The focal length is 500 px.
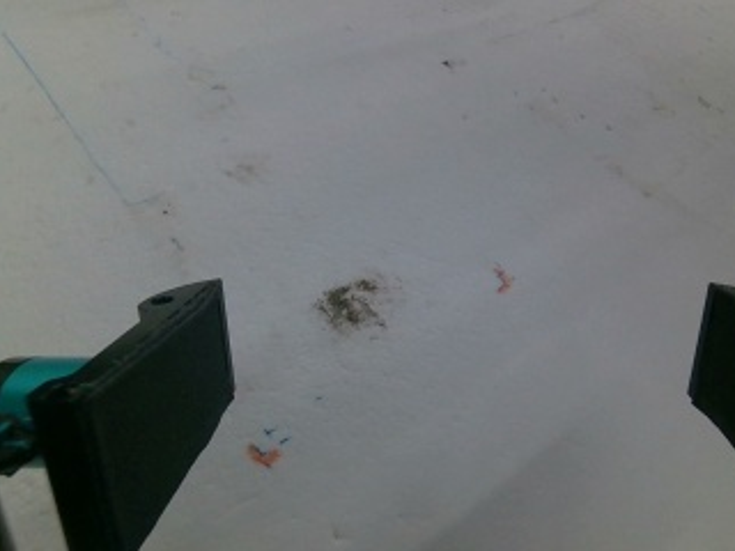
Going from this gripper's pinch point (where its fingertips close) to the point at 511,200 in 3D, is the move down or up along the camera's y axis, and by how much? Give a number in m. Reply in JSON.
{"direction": "up", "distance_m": 0.039}

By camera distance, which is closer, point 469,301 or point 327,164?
point 469,301

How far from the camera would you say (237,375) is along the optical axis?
0.152m

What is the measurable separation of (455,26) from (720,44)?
0.603 feet

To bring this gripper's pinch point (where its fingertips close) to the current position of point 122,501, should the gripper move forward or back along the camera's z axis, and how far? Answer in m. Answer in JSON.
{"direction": "back", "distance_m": 0.048}

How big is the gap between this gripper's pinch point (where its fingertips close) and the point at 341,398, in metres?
0.055

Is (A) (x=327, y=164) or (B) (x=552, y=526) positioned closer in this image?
(B) (x=552, y=526)

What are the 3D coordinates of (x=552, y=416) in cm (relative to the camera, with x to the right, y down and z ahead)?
(5.8, 4.4, 15.1)

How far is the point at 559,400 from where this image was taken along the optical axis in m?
0.154

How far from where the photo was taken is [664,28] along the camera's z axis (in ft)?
1.024

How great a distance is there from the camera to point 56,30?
0.244m

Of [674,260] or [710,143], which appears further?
[710,143]

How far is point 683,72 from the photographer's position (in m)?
0.281

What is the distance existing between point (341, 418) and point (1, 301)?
109 millimetres

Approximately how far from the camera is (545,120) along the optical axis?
239 mm

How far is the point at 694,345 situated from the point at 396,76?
0.180m

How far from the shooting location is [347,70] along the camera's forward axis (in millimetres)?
248

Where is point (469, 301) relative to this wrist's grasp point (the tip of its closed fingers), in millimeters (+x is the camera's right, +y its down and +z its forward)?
(16, 2, 61)

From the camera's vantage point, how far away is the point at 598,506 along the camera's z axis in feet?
0.447

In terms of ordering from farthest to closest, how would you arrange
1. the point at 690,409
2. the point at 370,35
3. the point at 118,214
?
1. the point at 370,35
2. the point at 118,214
3. the point at 690,409

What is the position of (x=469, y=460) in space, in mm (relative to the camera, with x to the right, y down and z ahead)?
(30, 53, 142)

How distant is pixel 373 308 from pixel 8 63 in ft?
0.638

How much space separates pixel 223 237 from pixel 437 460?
0.104m

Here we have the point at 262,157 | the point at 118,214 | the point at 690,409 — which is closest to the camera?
the point at 690,409

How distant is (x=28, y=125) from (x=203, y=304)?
0.169 m

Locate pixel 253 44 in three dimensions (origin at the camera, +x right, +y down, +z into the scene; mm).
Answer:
(-56, -114, 252)

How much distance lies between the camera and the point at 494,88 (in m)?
0.251
